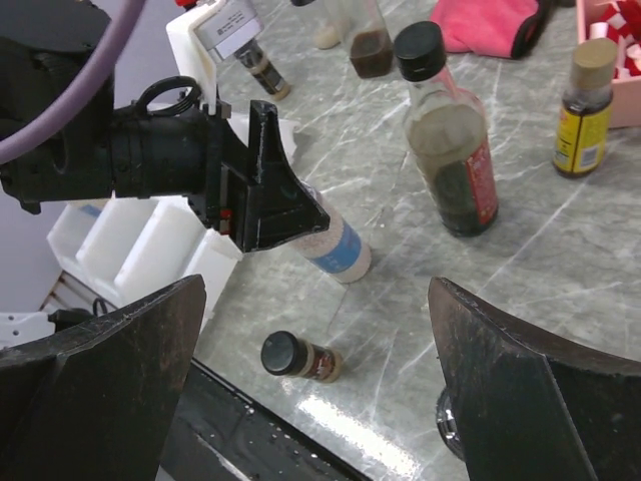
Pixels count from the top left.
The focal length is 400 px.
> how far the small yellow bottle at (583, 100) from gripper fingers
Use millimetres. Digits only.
306
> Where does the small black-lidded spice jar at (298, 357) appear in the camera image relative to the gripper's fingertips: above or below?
below
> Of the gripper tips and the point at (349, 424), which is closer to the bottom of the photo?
the point at (349, 424)
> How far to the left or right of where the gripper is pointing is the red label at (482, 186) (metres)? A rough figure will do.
0.14 to the right
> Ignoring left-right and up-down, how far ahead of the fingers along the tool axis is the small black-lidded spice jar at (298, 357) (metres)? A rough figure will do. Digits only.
0.07
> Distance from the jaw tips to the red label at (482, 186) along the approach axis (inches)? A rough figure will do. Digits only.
7
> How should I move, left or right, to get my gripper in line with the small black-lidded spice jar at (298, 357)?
left
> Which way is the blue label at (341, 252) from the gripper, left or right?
right
